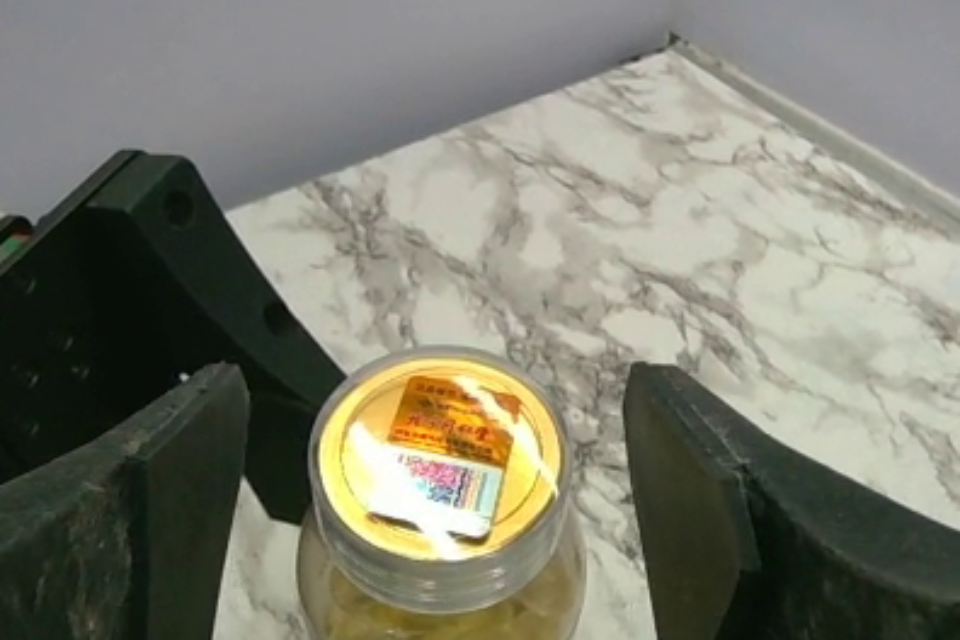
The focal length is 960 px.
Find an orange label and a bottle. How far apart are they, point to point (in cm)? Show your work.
Orange label: pixel (440, 418), depth: about 14.6 cm
Bottle: pixel (440, 549), depth: about 13.4 cm
Gap in the image plane: about 1.7 cm
Depth gap = 14.6 - 13.4 = 1.2 cm
Distance = sqrt(gap in the image plane^2 + depth gap^2) = sqrt(1.7^2 + 1.2^2) = 2.1 cm
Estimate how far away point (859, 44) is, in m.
0.741
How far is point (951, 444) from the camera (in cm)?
54.2
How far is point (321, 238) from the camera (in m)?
0.679
